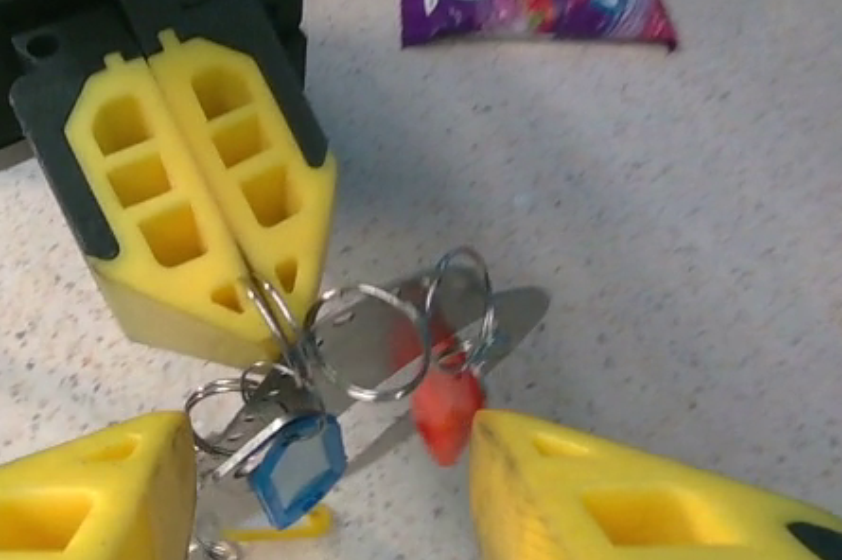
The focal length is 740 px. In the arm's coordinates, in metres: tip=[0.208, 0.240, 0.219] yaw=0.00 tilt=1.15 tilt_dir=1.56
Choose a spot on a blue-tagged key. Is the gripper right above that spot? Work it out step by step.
Blue-tagged key: pixel (303, 464)
Where the gripper would land: below the picture
Error right in the picture ≈ -0.004 m
Error up in the picture ≈ 0.014 m
Picture right, in the arm's axes = (cos(yaw), sin(yaw)) = (cos(0.00), sin(0.00)) = (1.000, 0.000)
Picture up, in the arm's axes = (-sin(yaw), cos(yaw)) = (0.000, 1.000)
Move = error right × picture right + error up × picture up = -0.004 × (1.000, 0.000) + 0.014 × (0.000, 1.000) = (-0.004, 0.014) m
New position = tip + move = (0.208, 0.240) + (-0.004, 0.014) = (0.204, 0.254) m
Length of the move = √((-0.004)² + 0.014²) = 0.015 m
Lined up (within 0.02 m)? 0.015 < 0.02, so yes
